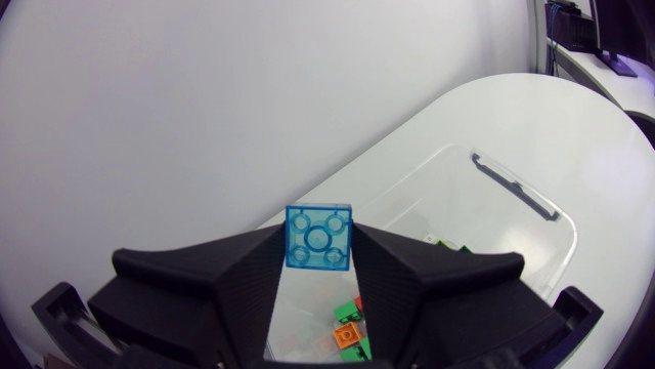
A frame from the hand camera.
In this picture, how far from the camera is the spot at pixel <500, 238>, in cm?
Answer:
It's 27cm away.
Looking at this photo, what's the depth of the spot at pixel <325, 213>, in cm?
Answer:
Somewhere near 10cm.
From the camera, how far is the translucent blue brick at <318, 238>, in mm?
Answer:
It's roughly 100mm from the lens.
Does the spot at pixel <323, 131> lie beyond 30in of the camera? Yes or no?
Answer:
no
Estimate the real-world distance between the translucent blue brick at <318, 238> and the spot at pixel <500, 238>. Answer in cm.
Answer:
About 35cm.
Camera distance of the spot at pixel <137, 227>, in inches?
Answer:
The spot at pixel <137, 227> sits about 15in away.
